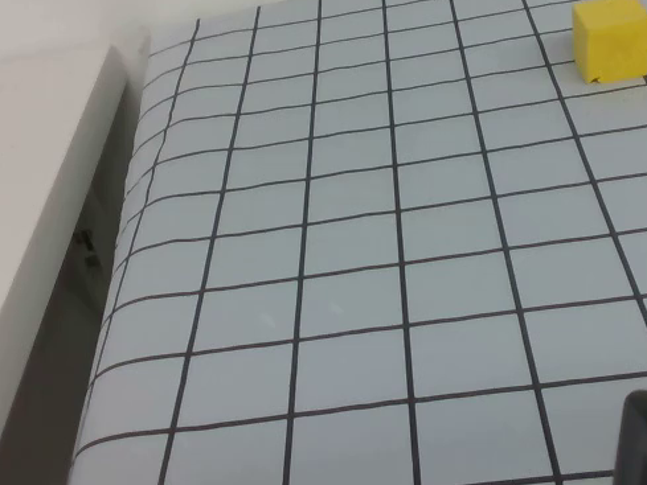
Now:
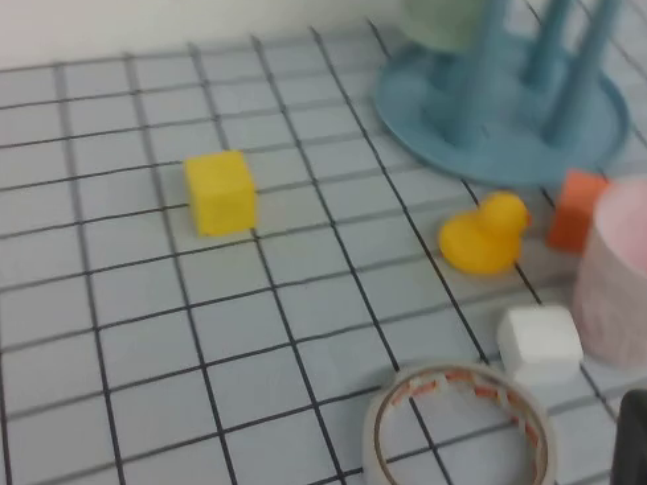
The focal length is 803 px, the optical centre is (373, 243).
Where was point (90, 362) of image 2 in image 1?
[479, 178]
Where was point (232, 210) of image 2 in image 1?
[623, 49]
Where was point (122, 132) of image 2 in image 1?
[507, 13]
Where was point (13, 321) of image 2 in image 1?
[409, 148]
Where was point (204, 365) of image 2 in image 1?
[594, 181]
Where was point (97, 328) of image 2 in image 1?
[485, 152]
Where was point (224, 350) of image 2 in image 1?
[615, 170]
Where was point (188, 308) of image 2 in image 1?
[576, 137]
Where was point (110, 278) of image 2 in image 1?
[497, 116]
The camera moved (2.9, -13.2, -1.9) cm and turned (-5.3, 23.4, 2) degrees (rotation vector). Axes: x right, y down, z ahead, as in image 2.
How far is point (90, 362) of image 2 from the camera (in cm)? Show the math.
Match in image 1: (479, 178)
Lens distortion: small
Corrected for the turn = (479, 178) rotated by (5.3, -23.4, -2) degrees = (140, 100)
Disparity in y = 100 − 362 = -262 px
Pixels from centre = 100 − 243 = -143 px
Depth = (focal length × move down − pixels from centre × move ahead) ÷ disparity = (803 × (-13.2) − (-143) × (-1.9)) ÷ (-262) = (-10599.6 − 271.7) ÷ (-262) = -10871.3 ÷ (-262) = 41.5 cm
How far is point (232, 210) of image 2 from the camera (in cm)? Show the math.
Match in image 1: (623, 49)
Lens distortion: small
Corrected for the turn = (623, 49) rotated by (5.3, -23.4, -2) degrees = (281, -26)
Disparity in y = -26 − 210 = -236 px
Pixels from centre = -26 − 243 = -269 px
Depth = (focal length × move down − pixels from centre × move ahead) ÷ disparity = (803 × (-13.2) − (-269) × (-1.9)) ÷ (-236) = (-10599.6 − 511.1) ÷ (-236) = -11110.7 ÷ (-236) = 47.1 cm
